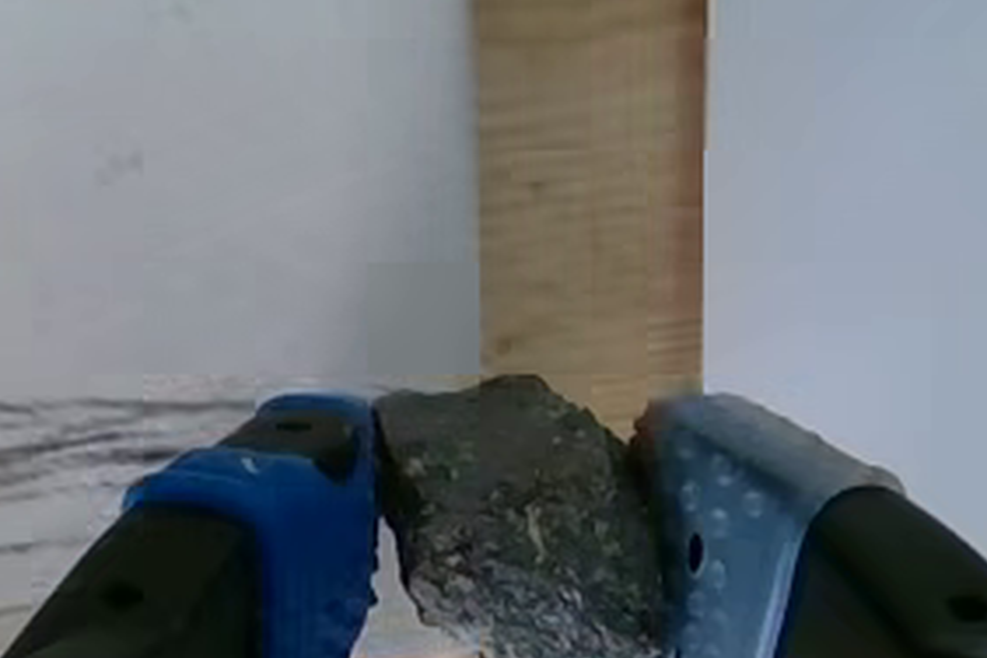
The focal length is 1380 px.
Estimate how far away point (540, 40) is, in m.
0.121
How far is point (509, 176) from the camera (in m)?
0.125
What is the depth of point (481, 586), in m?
0.122
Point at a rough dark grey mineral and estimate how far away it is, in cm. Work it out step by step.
Location: (512, 498)
Edge pixels: (400, 565), (649, 527)
Size in the image = sqrt((649 - 400)^2 + (565 - 527)^2) = 252 px
Physical size ≈ 2.3 cm
Depth = focal length * physical size / size in the image = 1380 * 2.3 / 252 = 12.6 cm
